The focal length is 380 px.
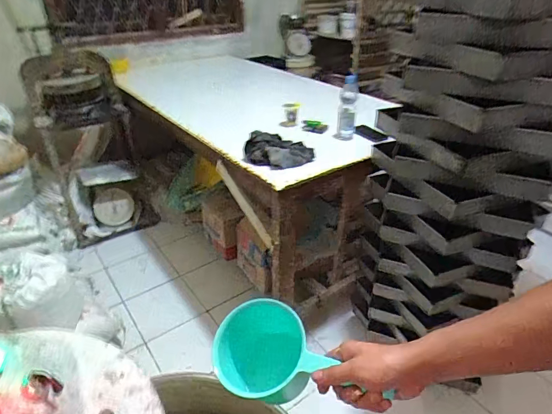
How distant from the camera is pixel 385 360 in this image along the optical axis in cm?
45.9

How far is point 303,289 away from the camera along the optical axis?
1.579m

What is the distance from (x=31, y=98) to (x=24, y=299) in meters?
1.200

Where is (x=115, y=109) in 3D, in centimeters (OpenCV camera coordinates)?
(-86.8, -52.6, 206.2)

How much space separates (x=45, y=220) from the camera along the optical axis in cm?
194.3

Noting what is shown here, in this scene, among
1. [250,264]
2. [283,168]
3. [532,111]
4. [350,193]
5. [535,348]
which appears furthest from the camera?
[250,264]

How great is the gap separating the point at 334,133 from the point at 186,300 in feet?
3.486

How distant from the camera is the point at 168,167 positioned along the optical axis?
223.5 centimetres

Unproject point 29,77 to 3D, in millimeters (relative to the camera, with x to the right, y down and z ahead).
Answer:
(-1242, -650, 1919)

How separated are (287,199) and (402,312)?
570 mm

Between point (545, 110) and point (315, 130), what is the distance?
2.406ft

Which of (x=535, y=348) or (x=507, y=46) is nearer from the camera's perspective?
(x=535, y=348)

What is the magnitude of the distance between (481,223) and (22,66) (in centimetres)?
211.5

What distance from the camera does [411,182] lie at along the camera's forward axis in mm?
1104

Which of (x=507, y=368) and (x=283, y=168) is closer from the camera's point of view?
(x=507, y=368)

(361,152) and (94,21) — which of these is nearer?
(361,152)

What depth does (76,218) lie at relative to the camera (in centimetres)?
208.7

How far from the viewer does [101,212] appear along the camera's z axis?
2.192 meters

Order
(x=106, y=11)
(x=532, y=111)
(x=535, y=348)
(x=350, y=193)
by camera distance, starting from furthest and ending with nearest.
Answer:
(x=106, y=11) → (x=350, y=193) → (x=532, y=111) → (x=535, y=348)

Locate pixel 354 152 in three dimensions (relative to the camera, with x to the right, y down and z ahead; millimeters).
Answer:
(279, -191, 1345)

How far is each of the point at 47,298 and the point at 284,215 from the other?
0.852 m

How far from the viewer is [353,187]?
1.384m

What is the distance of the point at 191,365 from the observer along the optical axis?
5.439ft
